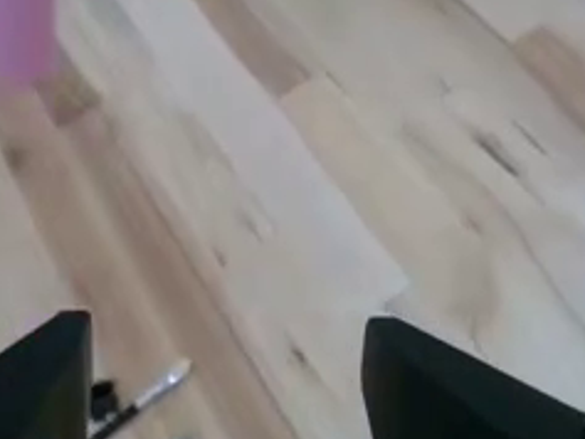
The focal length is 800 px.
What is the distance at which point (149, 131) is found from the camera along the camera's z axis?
534 mm

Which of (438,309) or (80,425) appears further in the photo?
(438,309)

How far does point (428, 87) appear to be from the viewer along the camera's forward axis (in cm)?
50.4

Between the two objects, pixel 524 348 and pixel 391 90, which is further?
pixel 391 90

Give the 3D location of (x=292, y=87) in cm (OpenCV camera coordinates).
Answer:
(-0.2, -8.5, 52.4)

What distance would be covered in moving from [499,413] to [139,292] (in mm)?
421

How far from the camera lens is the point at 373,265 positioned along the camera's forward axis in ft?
1.515

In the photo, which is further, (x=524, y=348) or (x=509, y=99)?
(x=509, y=99)

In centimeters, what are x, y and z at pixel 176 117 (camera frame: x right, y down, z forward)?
(-7.9, -6.9, 53.4)

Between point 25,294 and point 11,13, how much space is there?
191 mm

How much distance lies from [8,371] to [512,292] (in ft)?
1.267

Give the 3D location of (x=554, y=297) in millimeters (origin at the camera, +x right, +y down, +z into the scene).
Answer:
(130, 39, 436)

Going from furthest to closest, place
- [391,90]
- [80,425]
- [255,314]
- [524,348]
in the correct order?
[391,90]
[255,314]
[524,348]
[80,425]

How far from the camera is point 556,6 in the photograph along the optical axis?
19.99 inches

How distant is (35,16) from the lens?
1.302ft

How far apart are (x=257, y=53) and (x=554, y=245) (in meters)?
0.224

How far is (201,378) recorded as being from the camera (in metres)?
0.453

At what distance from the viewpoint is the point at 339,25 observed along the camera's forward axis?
21.14 inches

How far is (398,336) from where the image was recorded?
0.327 ft

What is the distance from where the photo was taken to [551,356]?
42.3 cm

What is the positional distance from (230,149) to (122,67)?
11.4cm

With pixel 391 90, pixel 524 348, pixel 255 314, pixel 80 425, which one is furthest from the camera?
pixel 391 90
